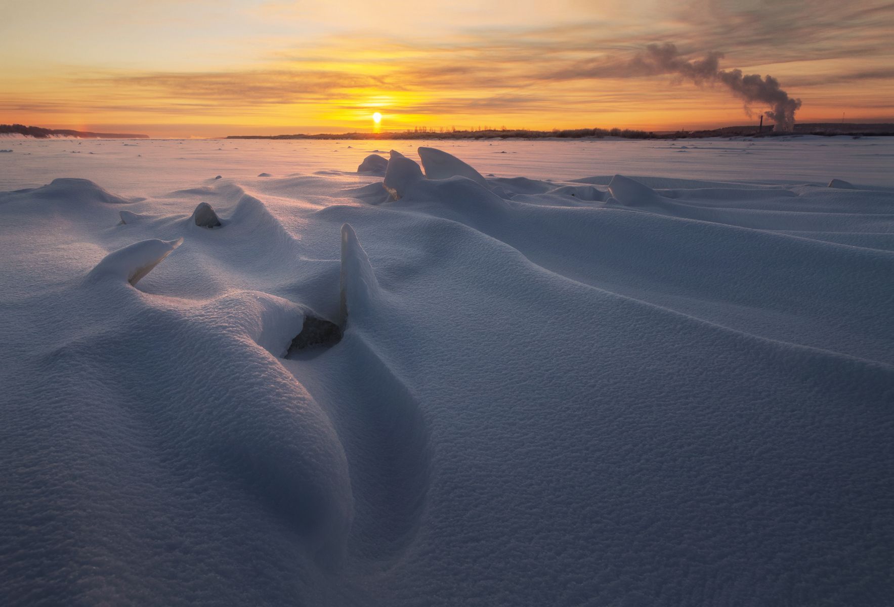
[request] Please determine how far apart the surface at (53, 464) and the protruding ice shard at (355, 276) are. Use meters.
[reply] Taking depth into account, the surface at (53, 464) and the protruding ice shard at (355, 276) are 1.36 m apart.
[request] Distance of the protruding ice shard at (355, 276) from the lens in meters?
[reply] The distance from the camera to the protruding ice shard at (355, 276) is 2.52 m.
[request] Calculate the distance from the surface at (273, 488) to the surface at (802, 450). Use meters.
[reply] The straight-line distance between the surface at (273, 488) and the surface at (802, 450) is 1.54 m.
[request] How far away does the surface at (273, 488) sit from the point where this was shot in meters?
[reply] The depth of the surface at (273, 488) is 1.46 m.
[request] Is the surface at (630, 425) at less than 3.8 m from the camera?
[reply] yes
[request] How far away from the viewer does the surface at (53, 464) sit in meters?
[reply] The distance from the camera to the surface at (53, 464) is 1.43 m.
[request] i need the depth for the surface at (802, 450)
Use meters.
[reply] The depth of the surface at (802, 450) is 1.65 m.
